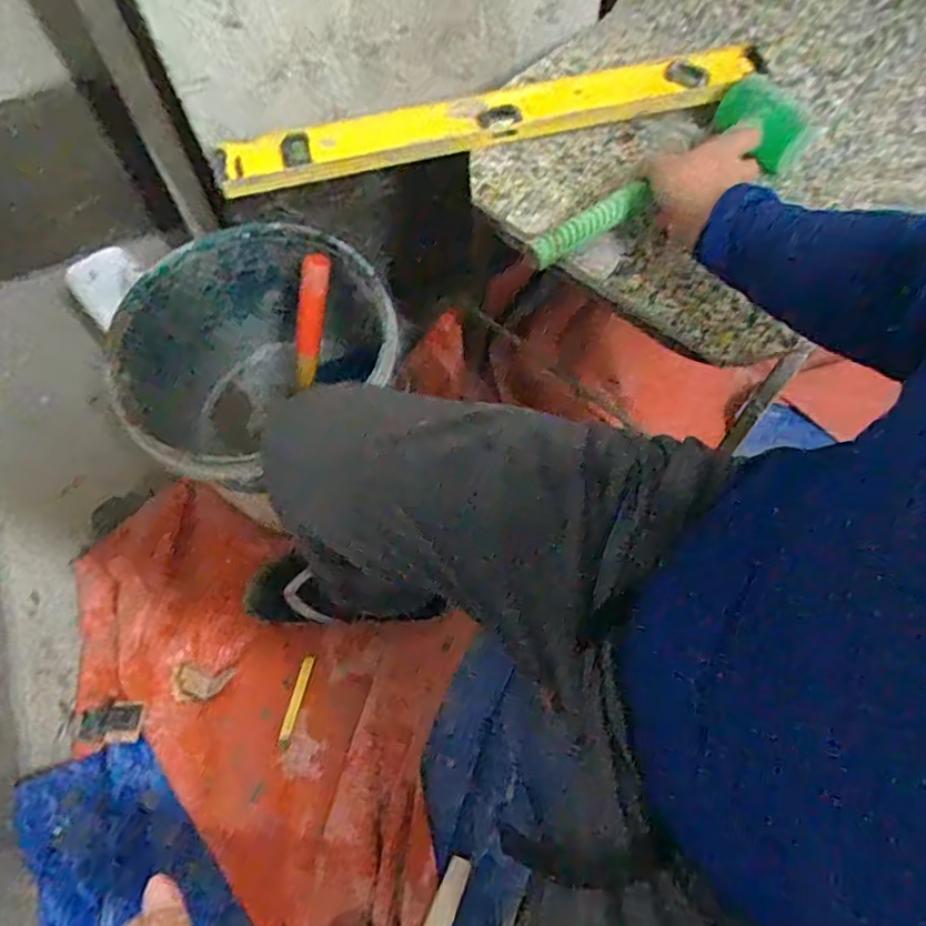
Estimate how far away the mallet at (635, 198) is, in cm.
66.7
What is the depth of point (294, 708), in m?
0.827
